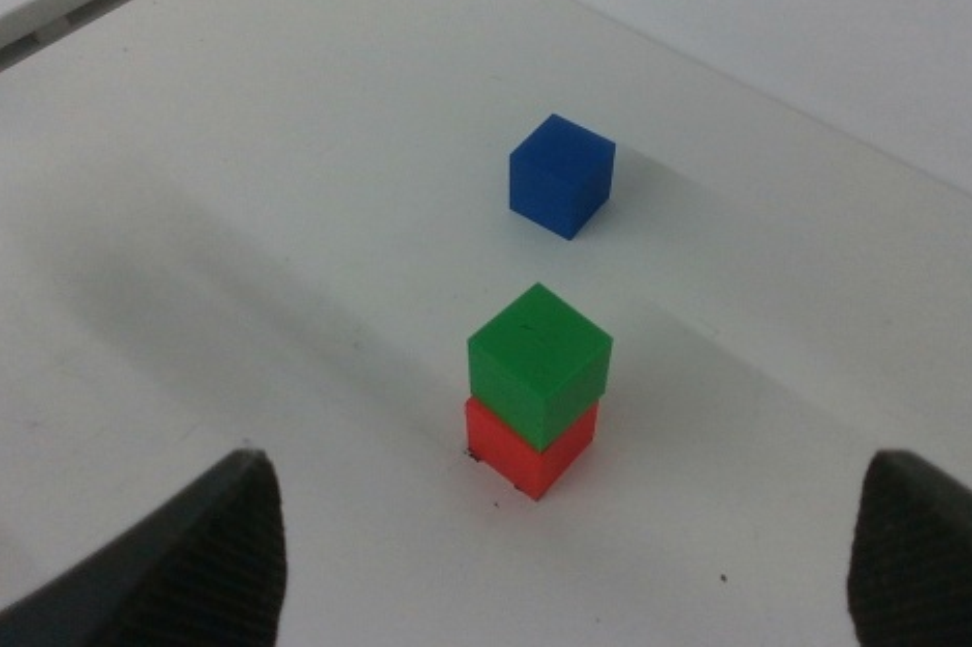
- Measured only along the gripper's pointing direction, how far away from the fingertips is the green cube at (x=539, y=353)? Roughly is fine.
- 294 mm.
- The red cube at (x=529, y=467) closer than 700 mm to the fingertips? Write 1 for yes and 0 for no.
- 1
